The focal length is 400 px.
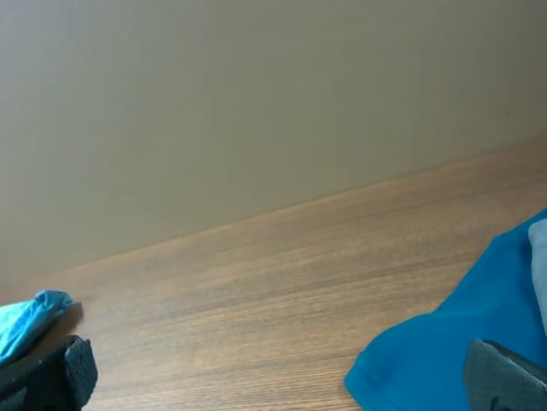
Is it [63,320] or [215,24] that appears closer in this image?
[215,24]

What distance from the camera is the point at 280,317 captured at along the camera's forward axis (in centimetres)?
41.3

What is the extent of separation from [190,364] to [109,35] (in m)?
0.450

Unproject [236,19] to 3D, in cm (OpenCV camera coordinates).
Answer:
(-4.8, -24.1, 52.4)

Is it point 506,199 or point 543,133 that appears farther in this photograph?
point 543,133

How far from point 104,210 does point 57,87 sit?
0.702 feet

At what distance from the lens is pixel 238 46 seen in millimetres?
540

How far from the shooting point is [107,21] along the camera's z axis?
55.3 centimetres

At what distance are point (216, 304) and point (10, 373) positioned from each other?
0.416 metres

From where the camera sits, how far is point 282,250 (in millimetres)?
533

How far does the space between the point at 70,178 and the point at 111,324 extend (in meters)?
0.290

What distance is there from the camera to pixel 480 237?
403 millimetres

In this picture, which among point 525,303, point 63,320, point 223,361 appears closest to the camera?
point 525,303

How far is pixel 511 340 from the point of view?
26.9 cm

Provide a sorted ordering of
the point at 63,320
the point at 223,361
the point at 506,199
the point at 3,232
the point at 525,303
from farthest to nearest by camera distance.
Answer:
1. the point at 3,232
2. the point at 63,320
3. the point at 506,199
4. the point at 223,361
5. the point at 525,303

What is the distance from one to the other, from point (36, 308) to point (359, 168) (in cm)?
49.7

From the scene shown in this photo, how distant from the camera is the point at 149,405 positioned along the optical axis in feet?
1.219

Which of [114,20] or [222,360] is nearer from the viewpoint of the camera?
[222,360]

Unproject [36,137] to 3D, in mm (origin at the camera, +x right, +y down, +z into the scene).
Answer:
(-387, -111, 660)

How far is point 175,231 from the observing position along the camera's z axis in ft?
2.329

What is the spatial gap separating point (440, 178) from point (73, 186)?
0.592m

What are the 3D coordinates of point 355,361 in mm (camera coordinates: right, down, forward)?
(63, 120, 306)

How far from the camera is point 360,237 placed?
1.603 feet
